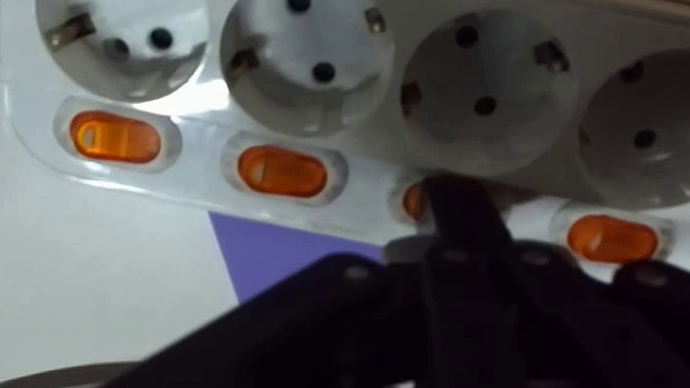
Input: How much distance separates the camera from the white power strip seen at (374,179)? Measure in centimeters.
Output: 17.4 cm
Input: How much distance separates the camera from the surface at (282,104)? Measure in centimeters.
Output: 17.2 cm
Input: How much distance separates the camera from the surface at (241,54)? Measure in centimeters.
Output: 16.9 cm
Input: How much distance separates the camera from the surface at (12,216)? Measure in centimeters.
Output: 22.6 cm
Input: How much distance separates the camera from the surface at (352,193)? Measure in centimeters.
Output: 17.6 cm
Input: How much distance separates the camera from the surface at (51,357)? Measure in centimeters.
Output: 25.1 cm
